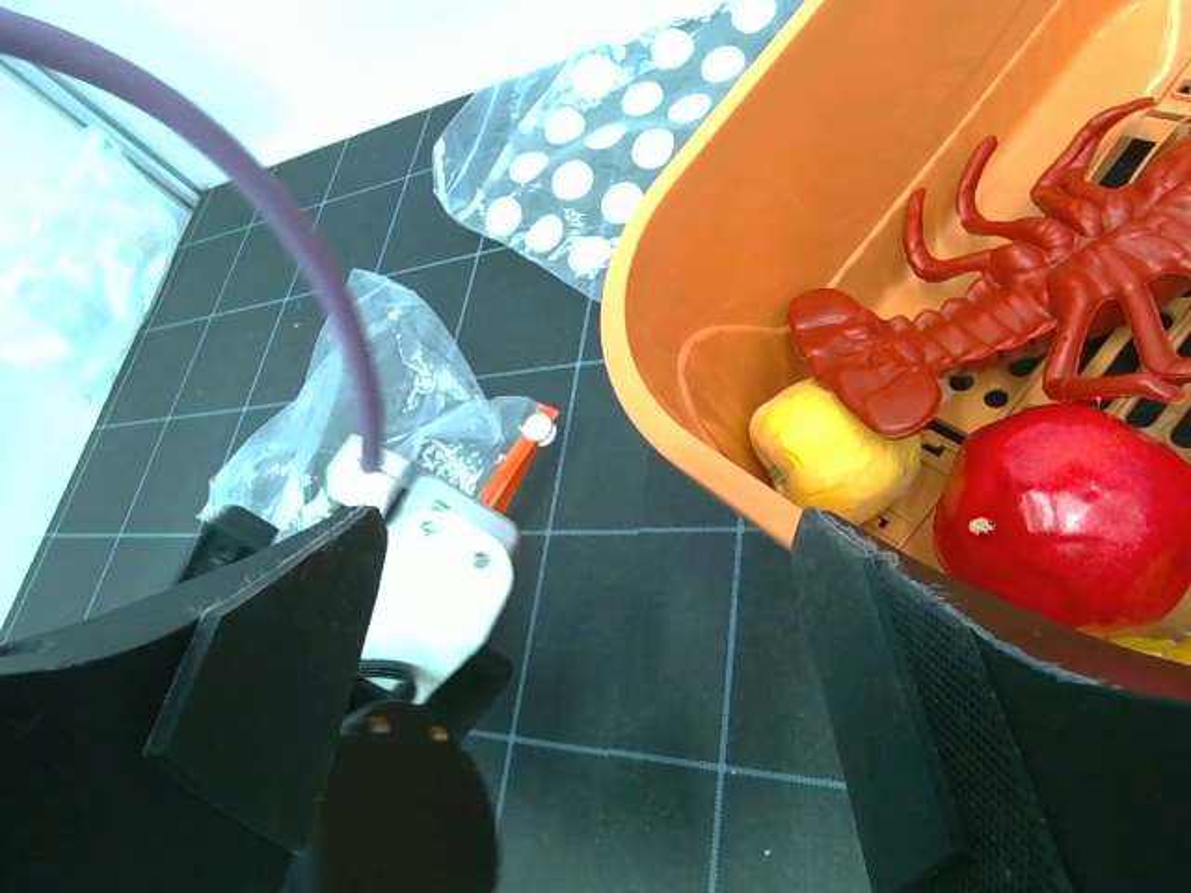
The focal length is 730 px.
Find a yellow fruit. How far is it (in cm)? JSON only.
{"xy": [836, 456], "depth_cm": 26.3}
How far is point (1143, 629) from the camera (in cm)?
22.1
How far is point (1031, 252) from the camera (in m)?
0.277
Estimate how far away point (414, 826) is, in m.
0.178
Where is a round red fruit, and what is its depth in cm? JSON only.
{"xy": [1070, 512], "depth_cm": 20.8}
